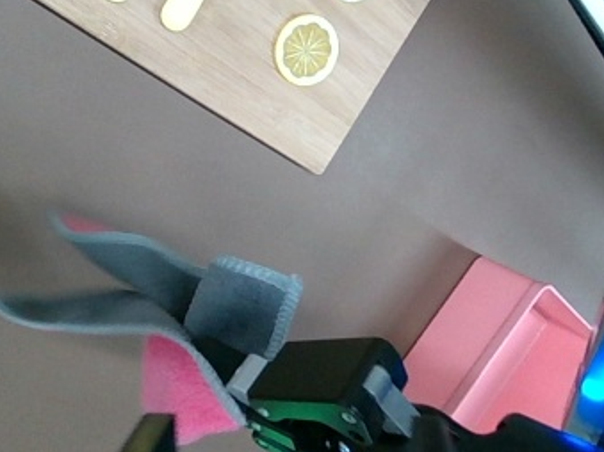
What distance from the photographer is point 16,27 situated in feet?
1.468

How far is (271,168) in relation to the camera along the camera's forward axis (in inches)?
23.37

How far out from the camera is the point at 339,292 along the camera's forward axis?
0.697 m

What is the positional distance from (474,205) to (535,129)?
111mm

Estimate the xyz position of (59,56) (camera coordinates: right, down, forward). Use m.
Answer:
(-0.163, -0.115, 0.468)

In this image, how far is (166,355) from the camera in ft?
1.206

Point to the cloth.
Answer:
(163,289)

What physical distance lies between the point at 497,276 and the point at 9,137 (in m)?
0.516

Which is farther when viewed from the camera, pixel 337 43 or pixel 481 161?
pixel 481 161

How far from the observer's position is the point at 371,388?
0.905 feet

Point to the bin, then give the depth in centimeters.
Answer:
(501, 342), 72.1 centimeters

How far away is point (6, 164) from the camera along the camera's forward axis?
18.88 inches

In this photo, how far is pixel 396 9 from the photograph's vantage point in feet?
1.930

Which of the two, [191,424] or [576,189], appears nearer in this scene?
[191,424]

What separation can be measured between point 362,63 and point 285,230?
0.164 meters

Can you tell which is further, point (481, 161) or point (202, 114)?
point (481, 161)

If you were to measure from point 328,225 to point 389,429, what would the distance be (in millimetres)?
381

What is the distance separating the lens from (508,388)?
88.4cm

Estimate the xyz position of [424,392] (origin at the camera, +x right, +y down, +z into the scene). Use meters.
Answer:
(0.135, 0.181, 0.758)
